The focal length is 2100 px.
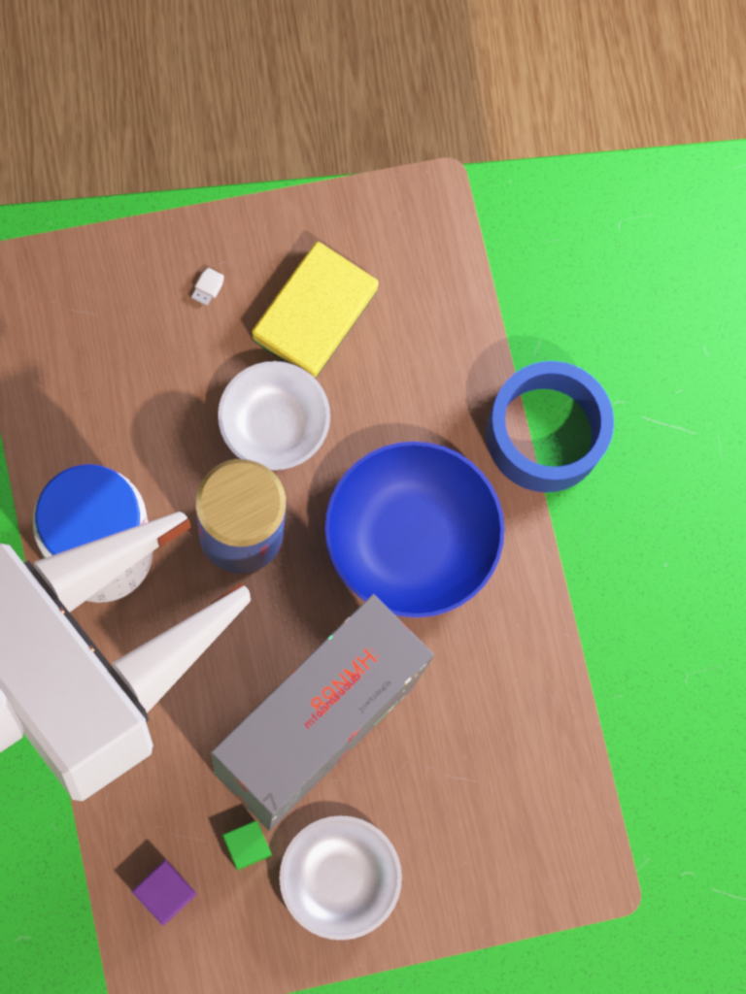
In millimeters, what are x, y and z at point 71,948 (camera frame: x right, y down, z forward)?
(-228, 341, 1587)

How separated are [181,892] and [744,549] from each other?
1.710ft

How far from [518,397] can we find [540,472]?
88 millimetres

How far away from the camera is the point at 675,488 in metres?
1.691

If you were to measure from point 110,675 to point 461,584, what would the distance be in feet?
1.433

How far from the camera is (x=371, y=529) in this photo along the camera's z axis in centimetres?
166.5

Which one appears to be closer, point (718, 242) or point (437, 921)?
point (437, 921)

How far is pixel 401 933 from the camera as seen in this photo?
160.4 centimetres

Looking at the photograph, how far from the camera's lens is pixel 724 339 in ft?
5.644

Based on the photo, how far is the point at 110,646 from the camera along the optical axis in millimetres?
1637

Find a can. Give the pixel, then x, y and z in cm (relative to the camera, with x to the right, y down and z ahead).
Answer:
[241,515], at (-9.6, 1.4, 154.0)

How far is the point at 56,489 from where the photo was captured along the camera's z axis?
1514 mm

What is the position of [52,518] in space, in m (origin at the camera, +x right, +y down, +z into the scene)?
(-0.230, 0.016, 1.509)

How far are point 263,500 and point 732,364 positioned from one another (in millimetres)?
426

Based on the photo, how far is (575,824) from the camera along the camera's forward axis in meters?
1.629

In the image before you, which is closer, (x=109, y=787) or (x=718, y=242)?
(x=109, y=787)

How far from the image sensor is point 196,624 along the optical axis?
4.264 feet

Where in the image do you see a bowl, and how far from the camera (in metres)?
(415, 528), 1.667 metres
